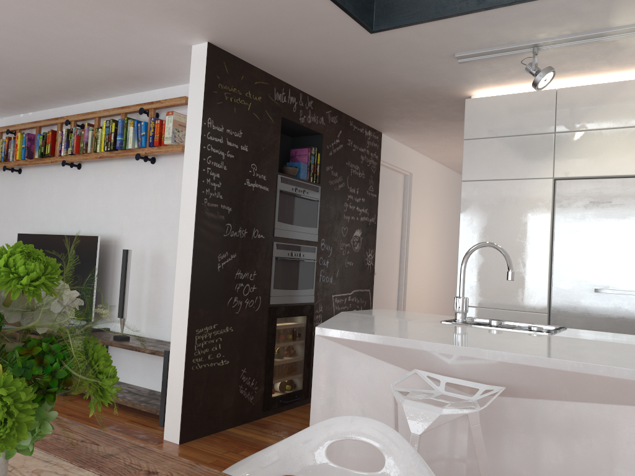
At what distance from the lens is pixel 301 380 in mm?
4411

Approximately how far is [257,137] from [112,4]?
126cm

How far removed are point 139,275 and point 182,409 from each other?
4.85 feet

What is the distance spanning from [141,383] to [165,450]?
1246mm

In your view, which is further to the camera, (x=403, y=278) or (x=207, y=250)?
(x=403, y=278)

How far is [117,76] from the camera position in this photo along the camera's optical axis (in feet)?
14.0

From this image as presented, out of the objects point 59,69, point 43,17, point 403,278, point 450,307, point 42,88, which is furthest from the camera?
point 450,307

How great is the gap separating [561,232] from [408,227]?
2580 mm

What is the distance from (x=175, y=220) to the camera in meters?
4.29

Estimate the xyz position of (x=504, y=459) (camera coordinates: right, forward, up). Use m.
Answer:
(0.69, 2.03, -0.82)

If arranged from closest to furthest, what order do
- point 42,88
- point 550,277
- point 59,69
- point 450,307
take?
point 550,277 < point 59,69 < point 42,88 < point 450,307

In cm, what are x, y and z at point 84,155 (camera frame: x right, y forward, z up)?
(-202, 476, 72)

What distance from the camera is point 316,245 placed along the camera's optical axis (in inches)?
180

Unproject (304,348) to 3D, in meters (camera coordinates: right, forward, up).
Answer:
(-0.10, 4.44, -0.89)

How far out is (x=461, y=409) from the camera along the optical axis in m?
1.77

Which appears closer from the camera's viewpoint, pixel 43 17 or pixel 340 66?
pixel 43 17

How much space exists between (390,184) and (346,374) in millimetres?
3842

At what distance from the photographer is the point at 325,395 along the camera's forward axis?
2.36 m

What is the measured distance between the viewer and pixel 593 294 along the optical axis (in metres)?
3.54

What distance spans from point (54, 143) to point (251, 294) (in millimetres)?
2577

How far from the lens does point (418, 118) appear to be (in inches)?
193

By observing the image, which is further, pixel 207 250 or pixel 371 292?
pixel 371 292

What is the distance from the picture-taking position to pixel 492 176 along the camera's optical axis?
3.95 meters
